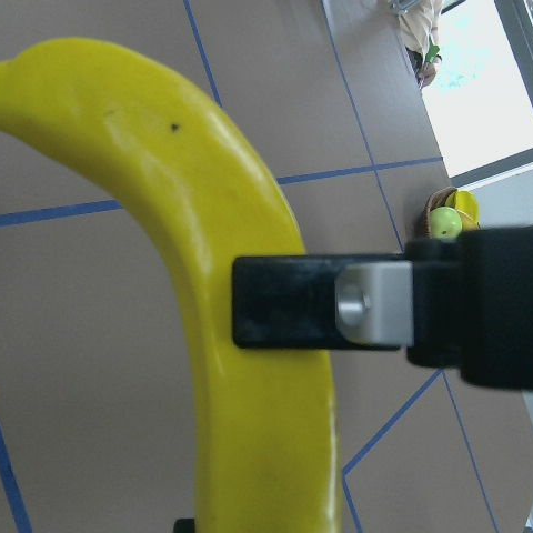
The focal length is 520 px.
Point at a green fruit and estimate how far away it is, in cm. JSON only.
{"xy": [446, 224], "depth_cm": 101.4}
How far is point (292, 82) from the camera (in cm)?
83.1
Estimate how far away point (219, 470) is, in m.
0.136
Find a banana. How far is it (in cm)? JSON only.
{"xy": [111, 113], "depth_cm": 14.2}
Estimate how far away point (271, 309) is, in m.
0.125
